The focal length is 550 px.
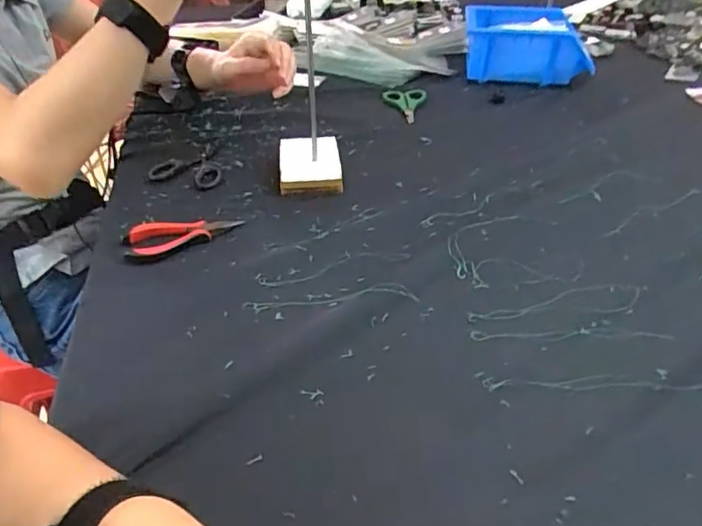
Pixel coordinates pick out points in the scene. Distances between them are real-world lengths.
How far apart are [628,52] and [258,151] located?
67.6 centimetres

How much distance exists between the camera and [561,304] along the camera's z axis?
49.4cm

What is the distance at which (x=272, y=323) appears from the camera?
460 millimetres

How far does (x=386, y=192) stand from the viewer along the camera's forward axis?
61.6cm

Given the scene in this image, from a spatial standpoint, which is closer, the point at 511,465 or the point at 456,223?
the point at 511,465

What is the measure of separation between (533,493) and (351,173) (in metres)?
0.405

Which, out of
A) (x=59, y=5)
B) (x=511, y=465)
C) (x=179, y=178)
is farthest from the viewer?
(x=59, y=5)

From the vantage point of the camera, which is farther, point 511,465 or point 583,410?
point 583,410

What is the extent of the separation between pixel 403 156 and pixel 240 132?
221 mm

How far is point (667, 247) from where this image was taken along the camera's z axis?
1.848ft

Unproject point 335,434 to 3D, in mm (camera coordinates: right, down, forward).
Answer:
(-12, 121, 383)

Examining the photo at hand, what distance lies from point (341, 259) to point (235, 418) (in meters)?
0.196

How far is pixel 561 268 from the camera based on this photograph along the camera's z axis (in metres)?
0.529

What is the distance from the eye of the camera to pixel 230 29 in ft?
2.953

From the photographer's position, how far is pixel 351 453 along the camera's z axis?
1.222 ft

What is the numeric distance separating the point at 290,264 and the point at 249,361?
0.382 feet

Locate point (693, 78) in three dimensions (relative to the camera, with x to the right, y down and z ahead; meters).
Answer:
(0.510, -0.277, 0.886)

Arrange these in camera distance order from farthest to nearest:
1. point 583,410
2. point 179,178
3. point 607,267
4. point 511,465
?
point 179,178 → point 607,267 → point 583,410 → point 511,465

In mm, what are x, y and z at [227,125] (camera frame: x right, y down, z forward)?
(-168, -185, 733)

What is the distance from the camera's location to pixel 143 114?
0.738m

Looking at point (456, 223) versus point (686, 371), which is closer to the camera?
point (686, 371)

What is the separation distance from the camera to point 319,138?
0.675 metres

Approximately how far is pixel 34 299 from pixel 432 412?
0.558m
